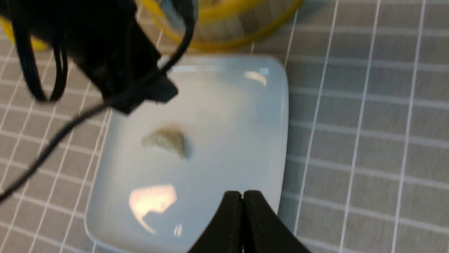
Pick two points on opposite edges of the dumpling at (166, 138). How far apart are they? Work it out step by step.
Physical size ≈ 5.5 cm
Edge pixels: (149, 133), (188, 146)
Apparent size = √((188 - 149)² + (146 - 133)²) = 41 px
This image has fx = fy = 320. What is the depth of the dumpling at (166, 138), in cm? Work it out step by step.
Distance from the camera = focal length · physical size / apparent size = 320 · 5.5 / 41 = 42.9 cm
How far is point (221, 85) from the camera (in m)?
0.405
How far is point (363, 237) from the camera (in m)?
0.319
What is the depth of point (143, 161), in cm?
41.0
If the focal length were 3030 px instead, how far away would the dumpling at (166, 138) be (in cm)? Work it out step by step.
Distance from the camera = focal length · physical size / apparent size = 3030 · 5.5 / 41 = 406.5 cm
